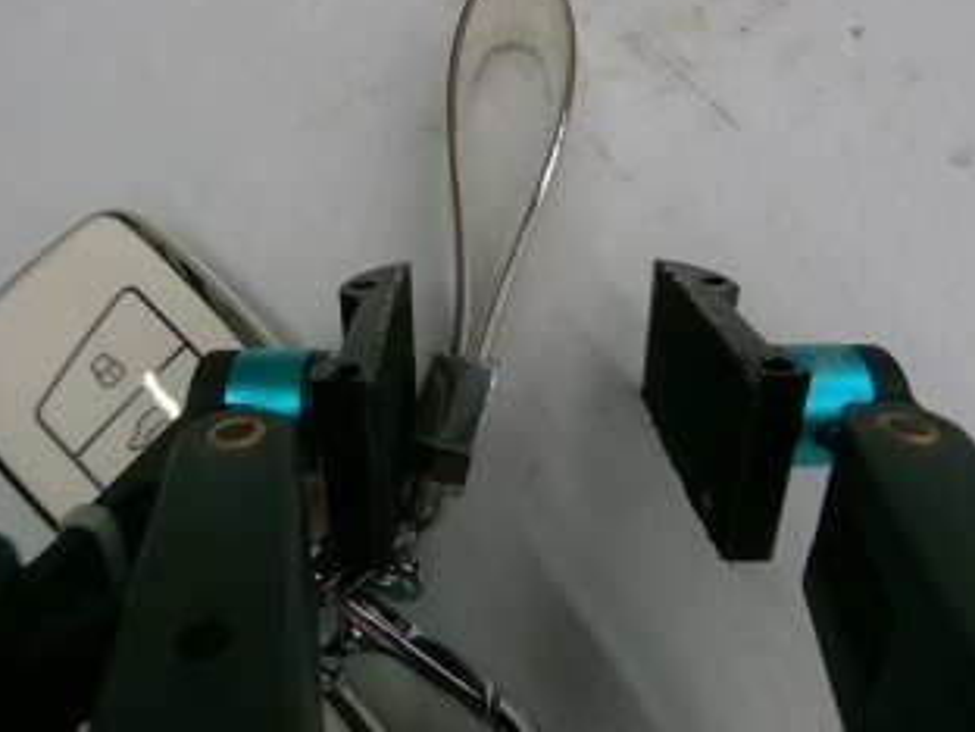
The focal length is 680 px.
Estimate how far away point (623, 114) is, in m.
0.123
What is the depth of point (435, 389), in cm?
9.4
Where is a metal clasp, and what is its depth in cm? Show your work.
Location: (454, 420)
Edges: (431, 476), (464, 359)
Apparent size = sqrt((464 - 431)**2 + (476 - 359)**2) = 122 px
True size ~ 1.7 cm
Distance from the camera = focal length * true size / apparent size = 680 * 1.7 / 122 = 9.5 cm
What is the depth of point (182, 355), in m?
0.107
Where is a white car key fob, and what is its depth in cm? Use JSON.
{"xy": [82, 373], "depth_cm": 10.7}
